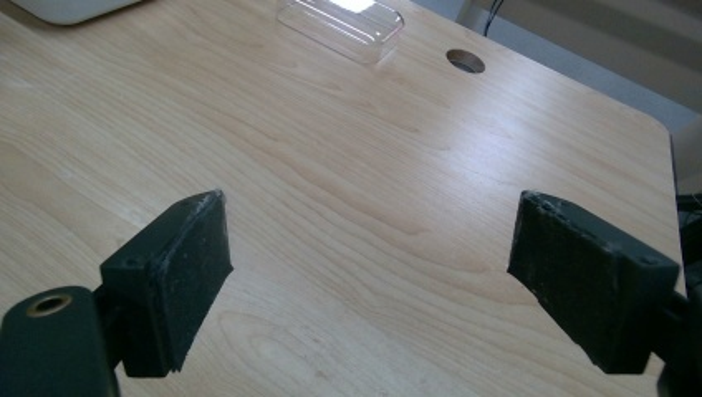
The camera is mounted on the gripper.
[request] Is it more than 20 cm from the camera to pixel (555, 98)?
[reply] Yes.
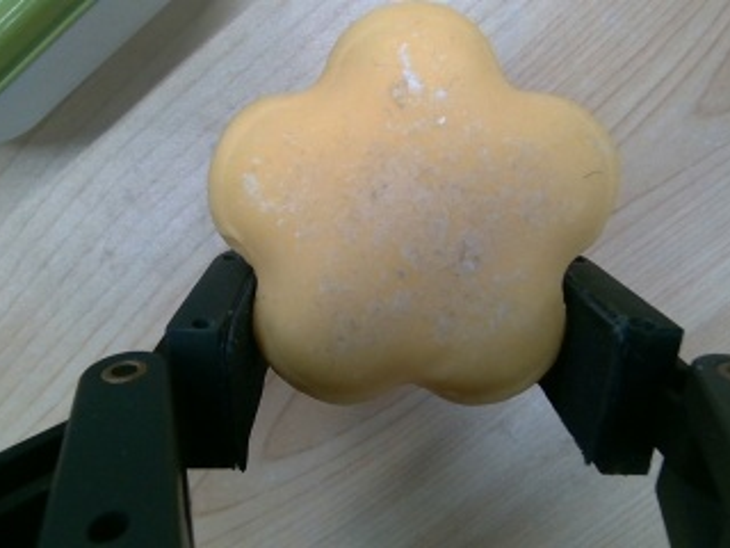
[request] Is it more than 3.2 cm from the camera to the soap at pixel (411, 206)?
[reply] Yes.
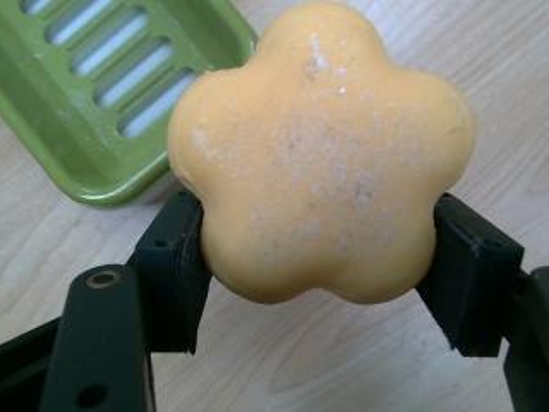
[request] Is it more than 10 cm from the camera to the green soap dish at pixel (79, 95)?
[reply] Yes.
